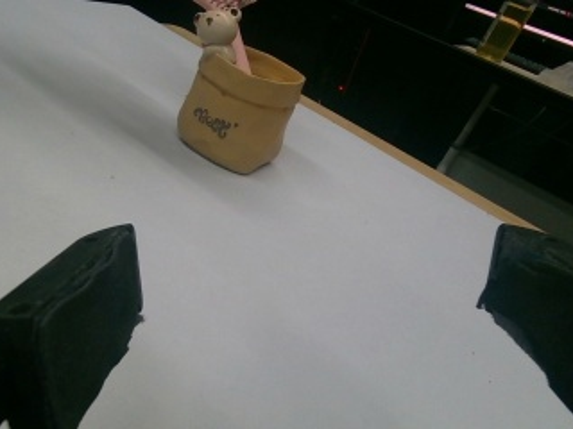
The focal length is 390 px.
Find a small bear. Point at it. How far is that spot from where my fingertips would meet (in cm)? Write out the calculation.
Where the fingertips would meet: at (310, 244), depth ≈ 11.2 cm
Small bear: at (215, 22), depth ≈ 25.8 cm
Forward = object depth - fingertip depth = 25.8 - 11.2 = 14.6 cm
Right of the fingertips ≈ -5.1 cm
Down from the fingertips ≈ -13.8 cm
Distance = sqrt(forward^2 + right^2 + down^2) = sqrt(14.6^2 + (-5.1)^2 + (-13.8)^2) = 20.7 cm
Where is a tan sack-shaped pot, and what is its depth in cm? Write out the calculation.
Location: (237, 108)
Edge pixels: (192, 89), (283, 126)
Size in the image = sqrt((283 - 192)^2 + (126 - 89)^2) = 98 px
True size ≈ 7.2 cm
Distance from the camera = focal length * true size / size in the image = 390 * 7.2 / 98 = 28.7 cm
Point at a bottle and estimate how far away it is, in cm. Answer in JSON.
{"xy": [505, 31], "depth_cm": 107.3}
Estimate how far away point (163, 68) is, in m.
0.44
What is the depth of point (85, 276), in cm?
6.6
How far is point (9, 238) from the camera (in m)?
0.18
